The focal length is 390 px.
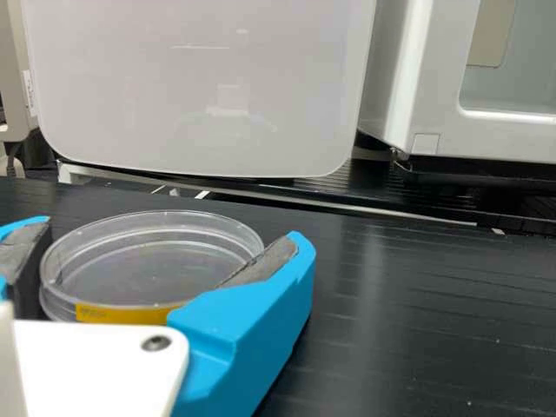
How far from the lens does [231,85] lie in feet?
1.038

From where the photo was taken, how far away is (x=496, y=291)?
0.204m

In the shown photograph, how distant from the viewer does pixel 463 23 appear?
272 mm

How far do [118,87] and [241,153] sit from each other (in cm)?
11.2

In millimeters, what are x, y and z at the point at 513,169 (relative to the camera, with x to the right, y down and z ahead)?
(188, -30, 314)

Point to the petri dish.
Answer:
(161,270)

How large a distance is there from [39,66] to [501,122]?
364 mm

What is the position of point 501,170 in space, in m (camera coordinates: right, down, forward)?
(0.178, -0.030, 0.314)

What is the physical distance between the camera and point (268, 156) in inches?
13.39

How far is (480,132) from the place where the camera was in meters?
0.301

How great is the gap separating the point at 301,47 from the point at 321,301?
20.2 centimetres

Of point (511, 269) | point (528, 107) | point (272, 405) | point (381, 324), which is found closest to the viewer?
point (272, 405)

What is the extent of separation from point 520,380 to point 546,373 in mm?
14

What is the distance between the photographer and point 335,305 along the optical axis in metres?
0.186

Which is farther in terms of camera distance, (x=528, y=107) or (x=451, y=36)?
(x=528, y=107)

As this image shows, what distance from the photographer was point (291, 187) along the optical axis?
0.349m

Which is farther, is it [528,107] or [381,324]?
[528,107]

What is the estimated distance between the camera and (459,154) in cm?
30.8
